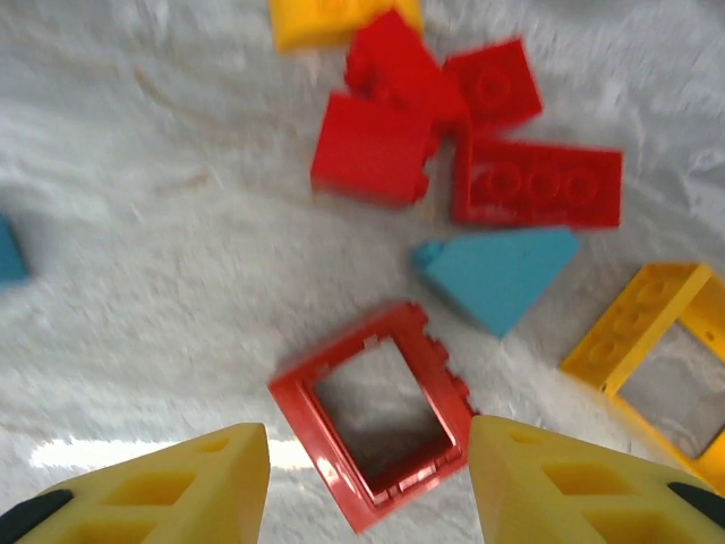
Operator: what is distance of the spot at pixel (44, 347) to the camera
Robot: ~6.9 in.
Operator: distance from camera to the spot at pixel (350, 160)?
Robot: ~6.2 in.
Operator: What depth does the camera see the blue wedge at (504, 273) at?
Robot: ~6.4 in.
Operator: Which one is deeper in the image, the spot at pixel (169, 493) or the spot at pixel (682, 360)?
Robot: The spot at pixel (682, 360).
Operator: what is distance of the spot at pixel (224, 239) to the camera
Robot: ~7.2 in.
